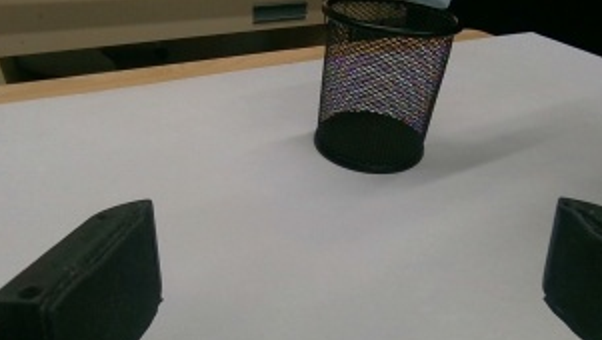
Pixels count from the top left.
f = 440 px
how far away is point (191, 65) from the camera in this shot -> 497 mm
Compute the depth of point (327, 187) in camera coordinates. -> 286 mm
From the camera, how far is point (165, 297)? -> 202 mm
Point (249, 167) and point (89, 31): which is further from the camera? -> point (89, 31)
170 mm: is point (175, 97) farther than that from the camera? -> yep
What's the camera depth reading for point (459, 211)? -> 272 mm
